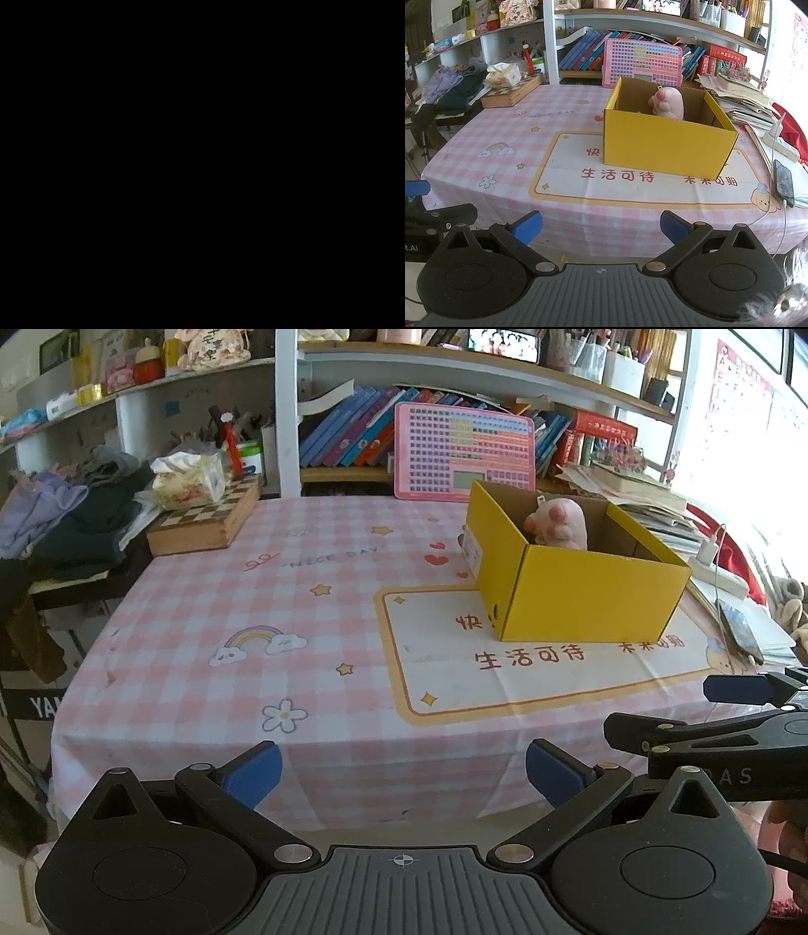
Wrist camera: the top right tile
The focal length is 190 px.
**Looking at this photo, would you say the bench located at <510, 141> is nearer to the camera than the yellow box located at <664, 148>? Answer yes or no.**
no

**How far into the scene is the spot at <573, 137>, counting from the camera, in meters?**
0.447m

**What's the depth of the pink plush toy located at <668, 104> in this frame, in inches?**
15.5in

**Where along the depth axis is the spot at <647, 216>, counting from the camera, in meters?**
0.289m

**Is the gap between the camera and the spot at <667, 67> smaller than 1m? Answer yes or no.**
yes

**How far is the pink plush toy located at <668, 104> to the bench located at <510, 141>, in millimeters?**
395mm

